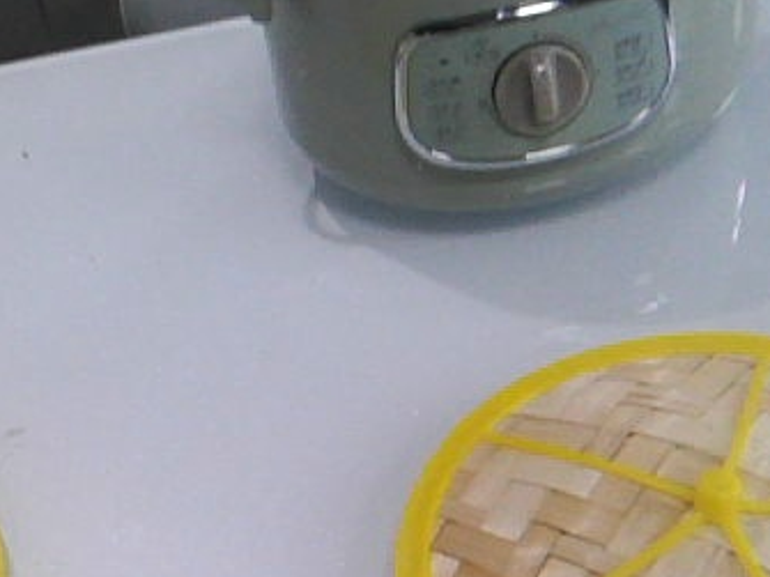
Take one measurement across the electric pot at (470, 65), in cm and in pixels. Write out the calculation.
Actual size ≈ 22.3 cm
Opposite edges: (272, 65), (741, 65)
Size in the image = 741 − 272 = 469 px
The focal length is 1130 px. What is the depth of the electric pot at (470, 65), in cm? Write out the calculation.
Depth = focal length × actual size ÷ size in the image = 1130 × 22.3 ÷ 469 = 53.7 cm
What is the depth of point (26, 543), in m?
0.496
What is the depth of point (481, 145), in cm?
51.4
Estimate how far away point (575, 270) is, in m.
0.536
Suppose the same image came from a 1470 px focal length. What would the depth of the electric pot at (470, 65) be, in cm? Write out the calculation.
Depth = focal length × actual size ÷ size in the image = 1470 × 22.3 ÷ 469 = 69.9 cm
